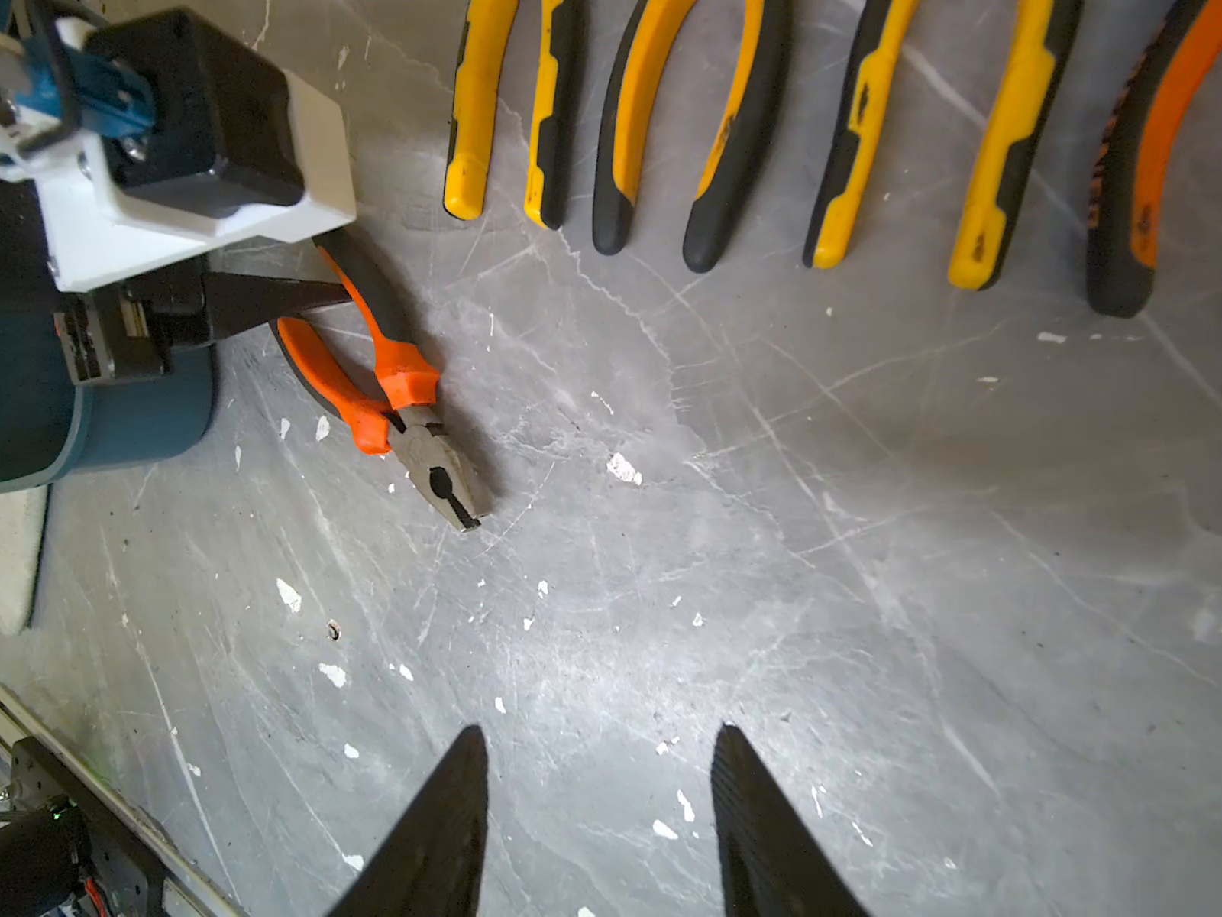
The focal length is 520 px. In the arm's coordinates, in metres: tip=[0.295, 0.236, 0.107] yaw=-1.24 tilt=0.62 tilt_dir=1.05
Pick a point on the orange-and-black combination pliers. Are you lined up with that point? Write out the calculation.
Orange-and-black combination pliers: at (1126, 237)
Going straight down, the gripper lands at: (709, 610)
Error right in the picture: about 0.103 m
Error up in the picture: about 0.102 m
Picture right, in the arm's axes = (cos(yaw), sin(yaw)) = (cos(-1.24), sin(-1.24)) = (0.325, -0.946)
Picture up, in the arm's axes = (-sin(yaw), cos(yaw)) = (0.946, 0.325)
Move = error right * picture right + error up * picture up = 0.103 * (0.325, -0.946) + 0.102 * (0.946, 0.325) = (0.130, -0.064) m
New position = tip + move = (0.295, 0.236) + (0.130, -0.064) = (0.425, 0.172) m
Distance to move = sqrt(0.130^2 + (-0.064)^2) = 0.145 m
Lined up (within 0.02 m)? 0.145 >= 0.02, so no
